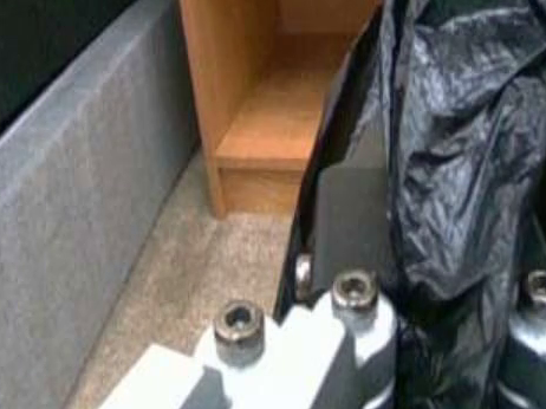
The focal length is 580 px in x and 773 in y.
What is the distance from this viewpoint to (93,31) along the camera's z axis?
2.111ft

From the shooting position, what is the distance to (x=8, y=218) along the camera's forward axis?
0.496 m

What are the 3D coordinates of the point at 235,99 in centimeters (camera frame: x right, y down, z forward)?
(-4.6, -10.4, 77.0)

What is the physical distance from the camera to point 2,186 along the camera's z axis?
0.496 metres

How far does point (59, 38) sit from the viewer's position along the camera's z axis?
587 millimetres

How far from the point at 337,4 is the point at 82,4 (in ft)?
1.380

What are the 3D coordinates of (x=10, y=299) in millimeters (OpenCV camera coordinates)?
(-209, 56, 502)

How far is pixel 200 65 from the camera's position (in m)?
0.666

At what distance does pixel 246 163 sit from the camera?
72.6 centimetres

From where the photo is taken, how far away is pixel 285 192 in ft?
2.384

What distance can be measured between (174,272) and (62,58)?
0.220 m

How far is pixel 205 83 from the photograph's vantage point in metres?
0.680

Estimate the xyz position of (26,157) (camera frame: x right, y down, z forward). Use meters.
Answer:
(-0.206, -0.031, 0.520)

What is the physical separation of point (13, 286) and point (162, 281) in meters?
0.211

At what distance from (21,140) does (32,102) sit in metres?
0.042

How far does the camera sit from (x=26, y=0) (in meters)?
0.541
